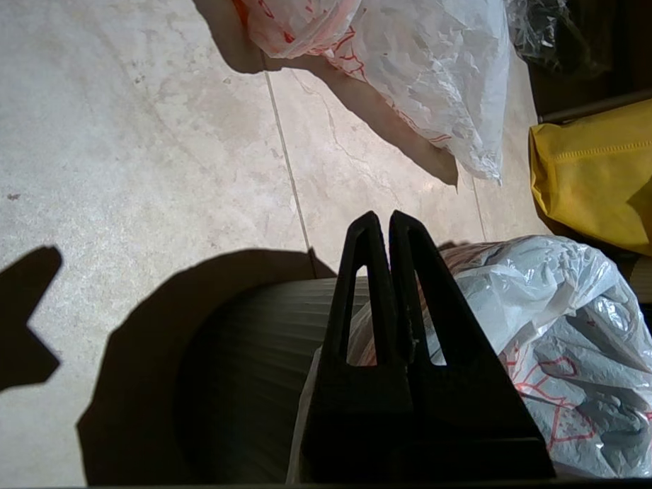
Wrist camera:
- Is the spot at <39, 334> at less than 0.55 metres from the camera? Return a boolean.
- true
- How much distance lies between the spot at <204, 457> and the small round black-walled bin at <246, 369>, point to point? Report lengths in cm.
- around 10 centimetres
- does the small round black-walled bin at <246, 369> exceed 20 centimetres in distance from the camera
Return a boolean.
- true
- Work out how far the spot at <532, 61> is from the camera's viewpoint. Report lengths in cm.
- around 69 centimetres
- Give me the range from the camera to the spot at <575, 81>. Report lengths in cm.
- around 71 centimetres
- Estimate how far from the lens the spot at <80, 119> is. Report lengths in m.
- around 0.33 metres
